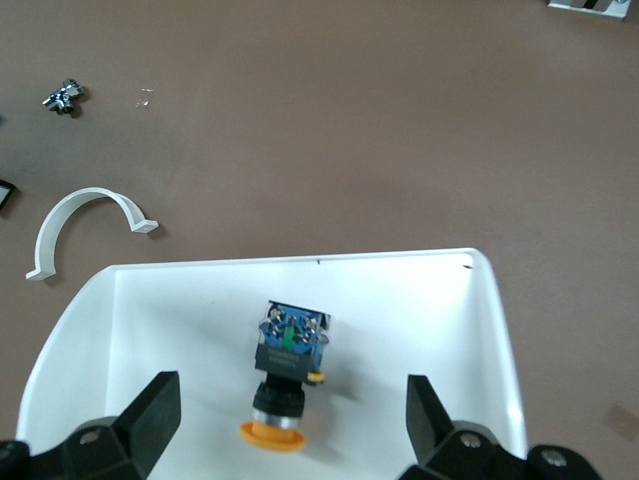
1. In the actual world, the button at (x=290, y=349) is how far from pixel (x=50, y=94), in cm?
Approximately 62.4 centimeters.
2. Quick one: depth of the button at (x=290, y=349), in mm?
Its depth is about 217 millimeters.
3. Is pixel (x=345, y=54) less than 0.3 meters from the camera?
no
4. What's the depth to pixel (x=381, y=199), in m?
Roughly 0.463 meters from the viewpoint.
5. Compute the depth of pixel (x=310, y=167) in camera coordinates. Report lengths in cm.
Around 48.9 centimeters.
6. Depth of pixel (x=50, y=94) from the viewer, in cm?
Estimated at 59.5 centimeters.
